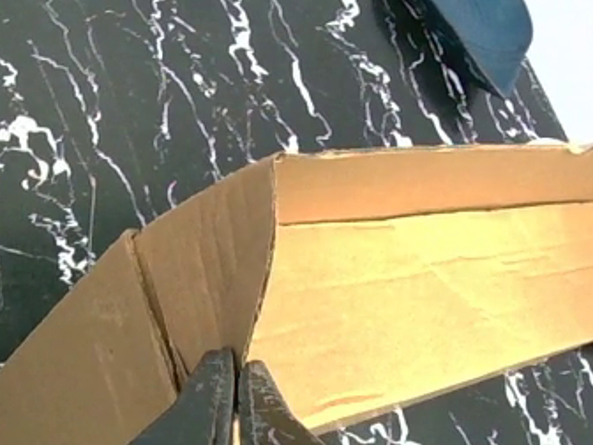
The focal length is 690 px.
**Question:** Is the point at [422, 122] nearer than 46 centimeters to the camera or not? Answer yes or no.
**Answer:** no

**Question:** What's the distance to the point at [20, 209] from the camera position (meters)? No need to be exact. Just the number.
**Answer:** 0.36

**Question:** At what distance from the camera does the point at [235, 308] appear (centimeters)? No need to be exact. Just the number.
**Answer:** 14

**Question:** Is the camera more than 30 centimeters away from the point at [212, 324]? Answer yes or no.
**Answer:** no

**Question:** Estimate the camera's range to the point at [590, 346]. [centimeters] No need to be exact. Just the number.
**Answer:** 61

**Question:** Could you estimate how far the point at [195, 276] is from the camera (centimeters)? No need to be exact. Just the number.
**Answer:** 15

